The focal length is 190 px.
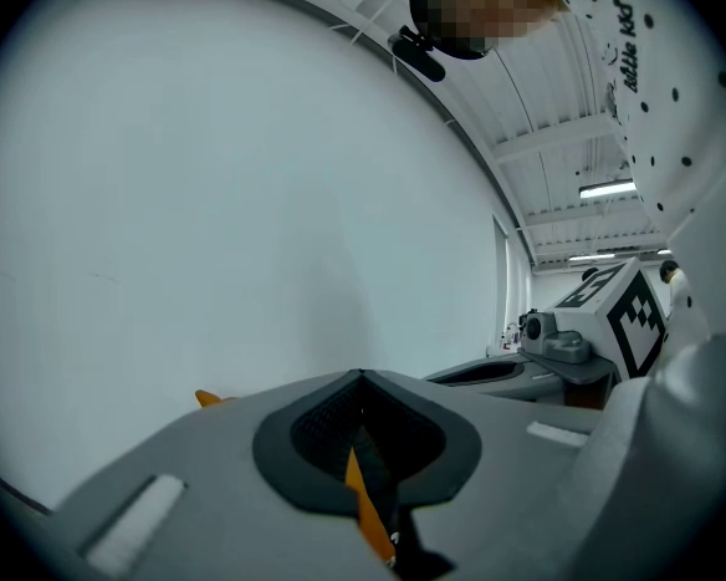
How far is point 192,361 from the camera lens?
12.72 inches

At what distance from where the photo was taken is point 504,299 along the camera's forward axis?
2.31m

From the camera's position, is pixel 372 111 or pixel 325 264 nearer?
pixel 325 264

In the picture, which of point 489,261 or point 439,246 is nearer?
point 439,246

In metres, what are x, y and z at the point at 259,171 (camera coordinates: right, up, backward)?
(-0.282, 0.322, -0.414)

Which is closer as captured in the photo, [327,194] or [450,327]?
[327,194]

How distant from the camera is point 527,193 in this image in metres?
1.93

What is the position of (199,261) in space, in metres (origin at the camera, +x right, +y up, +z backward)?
(-0.368, 0.061, -0.339)

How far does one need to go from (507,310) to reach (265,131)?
3329 millimetres

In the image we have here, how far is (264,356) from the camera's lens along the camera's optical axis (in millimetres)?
430

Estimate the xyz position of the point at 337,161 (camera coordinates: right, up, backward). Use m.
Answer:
(-0.088, 0.449, -0.567)

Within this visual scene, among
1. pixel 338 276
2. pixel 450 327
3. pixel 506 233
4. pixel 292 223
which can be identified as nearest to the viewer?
pixel 292 223

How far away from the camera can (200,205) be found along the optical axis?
1.090 feet

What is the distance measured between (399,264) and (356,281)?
22.5 centimetres

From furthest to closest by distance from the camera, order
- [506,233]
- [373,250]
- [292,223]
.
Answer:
[506,233], [373,250], [292,223]

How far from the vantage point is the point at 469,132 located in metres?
1.17

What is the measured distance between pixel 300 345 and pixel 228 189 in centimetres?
44.8

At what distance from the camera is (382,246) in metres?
0.68

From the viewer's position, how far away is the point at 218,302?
0.37 m

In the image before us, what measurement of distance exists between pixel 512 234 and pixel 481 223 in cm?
200.1

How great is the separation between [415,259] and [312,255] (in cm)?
47.2

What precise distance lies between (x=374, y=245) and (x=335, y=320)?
299mm

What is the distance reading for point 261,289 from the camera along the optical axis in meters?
0.43
